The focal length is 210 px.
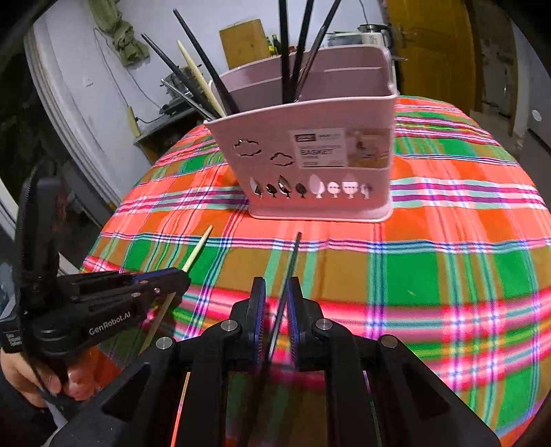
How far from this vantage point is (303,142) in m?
0.14

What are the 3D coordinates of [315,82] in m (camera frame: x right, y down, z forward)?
(0.033, -0.117, 0.135)

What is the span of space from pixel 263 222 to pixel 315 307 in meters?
0.13

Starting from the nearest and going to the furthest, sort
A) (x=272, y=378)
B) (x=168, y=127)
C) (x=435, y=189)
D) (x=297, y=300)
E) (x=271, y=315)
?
1. (x=297, y=300)
2. (x=272, y=378)
3. (x=271, y=315)
4. (x=435, y=189)
5. (x=168, y=127)

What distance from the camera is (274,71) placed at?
0.17 meters

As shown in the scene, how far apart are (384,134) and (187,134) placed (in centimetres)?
59.7

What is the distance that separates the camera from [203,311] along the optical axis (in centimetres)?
16.6

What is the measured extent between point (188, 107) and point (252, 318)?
1361 mm

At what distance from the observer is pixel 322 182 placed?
16.5 centimetres

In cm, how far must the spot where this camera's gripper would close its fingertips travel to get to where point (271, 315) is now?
3.2

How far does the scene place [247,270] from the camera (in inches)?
7.07

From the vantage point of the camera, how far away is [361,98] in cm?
9.9

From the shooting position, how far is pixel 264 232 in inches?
7.93

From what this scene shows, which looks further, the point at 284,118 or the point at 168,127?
the point at 168,127

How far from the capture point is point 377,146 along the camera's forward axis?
123mm

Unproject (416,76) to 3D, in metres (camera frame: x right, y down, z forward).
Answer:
(0.981, -1.066, 0.907)

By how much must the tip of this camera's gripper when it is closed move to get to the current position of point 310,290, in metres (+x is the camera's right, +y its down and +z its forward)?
(0.026, 0.007, 0.022)

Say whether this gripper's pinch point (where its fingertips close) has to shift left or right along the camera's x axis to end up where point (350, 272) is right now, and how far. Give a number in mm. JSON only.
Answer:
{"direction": "right", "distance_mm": 56}

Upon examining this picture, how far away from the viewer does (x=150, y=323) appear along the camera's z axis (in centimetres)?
16.8

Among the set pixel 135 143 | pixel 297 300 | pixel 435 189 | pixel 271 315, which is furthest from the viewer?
pixel 135 143

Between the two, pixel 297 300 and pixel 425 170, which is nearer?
pixel 297 300

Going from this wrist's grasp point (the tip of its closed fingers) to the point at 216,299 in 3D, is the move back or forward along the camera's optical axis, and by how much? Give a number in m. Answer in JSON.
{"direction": "forward", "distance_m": 0.040}

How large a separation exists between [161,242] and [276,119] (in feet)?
0.65

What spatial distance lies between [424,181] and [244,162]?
0.18m

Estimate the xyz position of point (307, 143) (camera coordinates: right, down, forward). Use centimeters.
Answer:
(2.3, -6.1, 13.9)

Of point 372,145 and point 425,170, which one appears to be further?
point 425,170

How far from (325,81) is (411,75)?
151.2 cm
